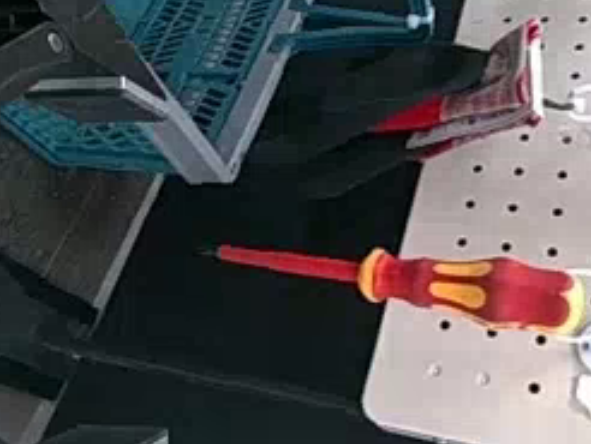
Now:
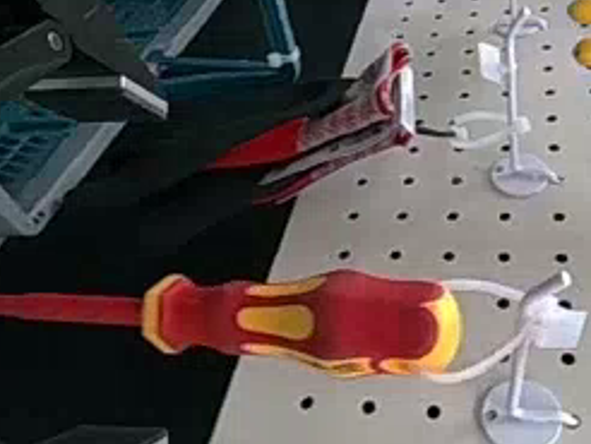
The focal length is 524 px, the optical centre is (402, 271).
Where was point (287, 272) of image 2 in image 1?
[423, 219]
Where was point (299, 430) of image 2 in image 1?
[440, 345]
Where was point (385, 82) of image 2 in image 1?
[523, 73]
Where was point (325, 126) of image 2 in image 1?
[467, 104]
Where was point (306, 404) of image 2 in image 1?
[444, 326]
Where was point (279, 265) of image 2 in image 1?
[417, 212]
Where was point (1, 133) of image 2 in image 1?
[181, 84]
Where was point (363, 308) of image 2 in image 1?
[520, 291]
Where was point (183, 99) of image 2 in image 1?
[328, 51]
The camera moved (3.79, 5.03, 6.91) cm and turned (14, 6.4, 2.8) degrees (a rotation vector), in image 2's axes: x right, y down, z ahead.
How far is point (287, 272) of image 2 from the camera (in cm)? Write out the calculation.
Match in image 1: (423, 219)
Lens distortion: small
Without the rotation = (423, 219) rotated by (-14, -6.4, -2.8) degrees = (365, 348)
Disparity in x = 365 - 287 = 78 px
Pixels from centre = 365 - 402 = -37 px
Depth = (focal length * move right - pixels from centre * move ahead) / disparity = (524 * 3.79 - (-37) * 6.91) / 78 = (1985.96 - (-255.67)) / 78 = 2241.63 / 78 = 28.7 cm
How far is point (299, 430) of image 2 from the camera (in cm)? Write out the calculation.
Match in image 1: (440, 345)
Lens distortion: small
Without the rotation = (440, 345) rotated by (-14, -6.4, -2.8) degrees = (389, 482)
Disparity in x = 389 - 299 = 90 px
Pixels from centre = 389 - 402 = -13 px
Depth = (focal length * move right - pixels from centre * move ahead) / disparity = (524 * 3.79 - (-13) * 6.91) / 90 = (1985.96 - (-89.83)) / 90 = 2075.79 / 90 = 23.1 cm
